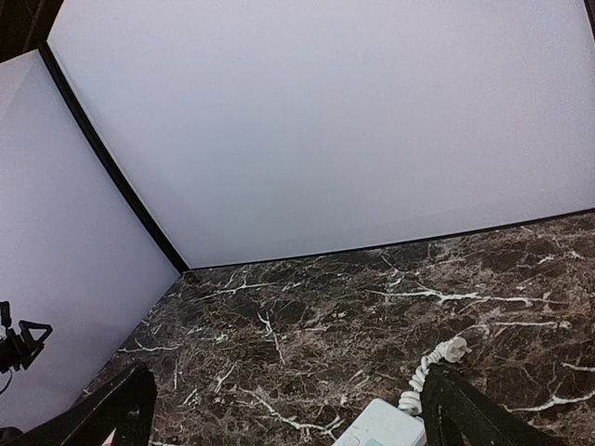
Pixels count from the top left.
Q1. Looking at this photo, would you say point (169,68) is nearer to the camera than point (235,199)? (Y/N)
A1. Y.

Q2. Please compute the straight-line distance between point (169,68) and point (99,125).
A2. 401 millimetres or so.

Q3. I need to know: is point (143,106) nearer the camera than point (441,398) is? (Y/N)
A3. N.

